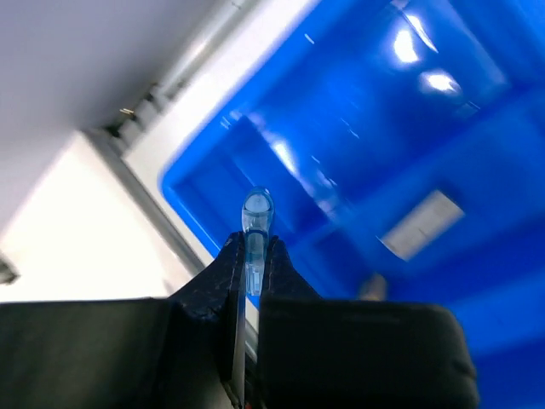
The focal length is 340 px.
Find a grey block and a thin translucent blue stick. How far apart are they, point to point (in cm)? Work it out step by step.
Grey block: at (421, 226), depth ≈ 22.6 cm
Thin translucent blue stick: at (256, 211), depth ≈ 13.1 cm
Difference in the image plane ≈ 10.8 cm
Depth difference = 22.6 − 13.1 = 9.5 cm
Straight-line distance = √(difference in the image plane² + depth difference²) = √(10.8² + 9.5²) = 14.4 cm
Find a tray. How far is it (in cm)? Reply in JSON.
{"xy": [383, 128], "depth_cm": 22.4}
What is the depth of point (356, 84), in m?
0.220
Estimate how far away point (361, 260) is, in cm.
26.4
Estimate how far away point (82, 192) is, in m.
0.352
